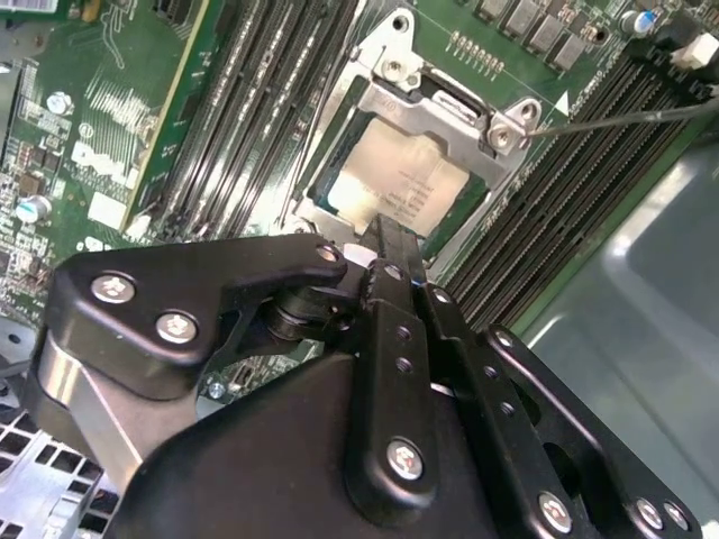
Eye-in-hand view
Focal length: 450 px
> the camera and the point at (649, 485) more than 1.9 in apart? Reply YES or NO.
YES
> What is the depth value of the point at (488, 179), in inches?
roughly 6.7 in
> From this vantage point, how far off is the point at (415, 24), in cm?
roughly 15.1 cm
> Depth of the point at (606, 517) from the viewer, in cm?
roughly 8.2 cm
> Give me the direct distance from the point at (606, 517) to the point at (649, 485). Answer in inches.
roughly 0.5 in
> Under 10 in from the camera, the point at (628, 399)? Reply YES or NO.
YES
